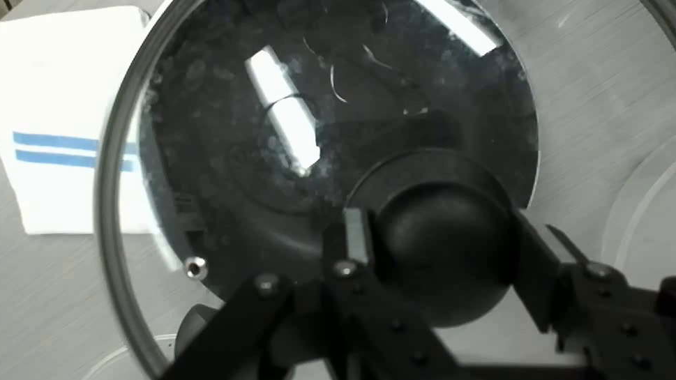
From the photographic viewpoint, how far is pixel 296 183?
206 millimetres

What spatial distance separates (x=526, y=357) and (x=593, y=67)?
0.265 metres

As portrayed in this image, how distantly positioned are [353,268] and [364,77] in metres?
0.098

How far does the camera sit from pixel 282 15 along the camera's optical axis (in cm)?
19.9

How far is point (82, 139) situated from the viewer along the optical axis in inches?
16.46

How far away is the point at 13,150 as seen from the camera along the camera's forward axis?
425mm

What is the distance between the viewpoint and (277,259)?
0.691ft

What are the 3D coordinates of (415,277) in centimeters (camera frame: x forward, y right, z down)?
(14.8, 2.2, 2.5)

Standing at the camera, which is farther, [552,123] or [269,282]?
[552,123]

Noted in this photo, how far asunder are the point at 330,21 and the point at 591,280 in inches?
5.24

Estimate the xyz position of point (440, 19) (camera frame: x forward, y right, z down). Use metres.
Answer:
(0.200, 0.040, -0.067)

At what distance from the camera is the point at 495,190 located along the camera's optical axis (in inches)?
6.34

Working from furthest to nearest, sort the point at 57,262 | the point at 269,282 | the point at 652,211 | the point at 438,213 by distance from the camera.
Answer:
the point at 57,262, the point at 652,211, the point at 438,213, the point at 269,282

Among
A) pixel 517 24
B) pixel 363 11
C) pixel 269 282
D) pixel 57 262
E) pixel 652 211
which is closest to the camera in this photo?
pixel 269 282

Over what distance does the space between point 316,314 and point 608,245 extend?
1.252 ft

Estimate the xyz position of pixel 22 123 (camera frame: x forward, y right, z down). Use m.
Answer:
(0.417, -0.255, -0.054)

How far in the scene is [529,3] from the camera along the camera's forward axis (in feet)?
1.260

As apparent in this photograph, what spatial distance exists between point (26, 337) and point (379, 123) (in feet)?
1.509

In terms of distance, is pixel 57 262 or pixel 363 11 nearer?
pixel 363 11

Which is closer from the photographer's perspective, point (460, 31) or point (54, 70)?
point (460, 31)

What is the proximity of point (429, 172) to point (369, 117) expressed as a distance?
2.04 inches

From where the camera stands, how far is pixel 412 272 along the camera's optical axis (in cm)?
14.8

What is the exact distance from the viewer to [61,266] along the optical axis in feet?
1.532
